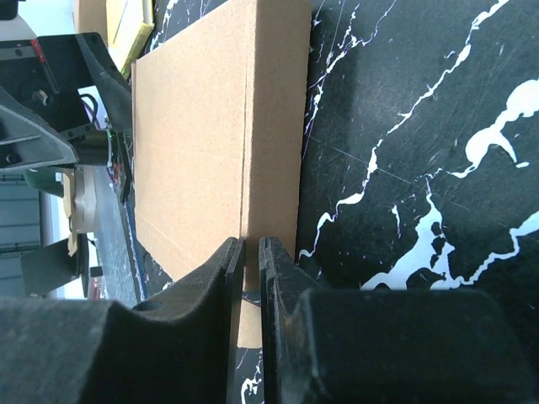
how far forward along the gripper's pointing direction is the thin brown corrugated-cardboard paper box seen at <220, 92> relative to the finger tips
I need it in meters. 0.058
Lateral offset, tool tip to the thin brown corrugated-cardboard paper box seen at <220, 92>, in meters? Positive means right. -0.014
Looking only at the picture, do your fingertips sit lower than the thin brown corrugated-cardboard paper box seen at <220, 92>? yes
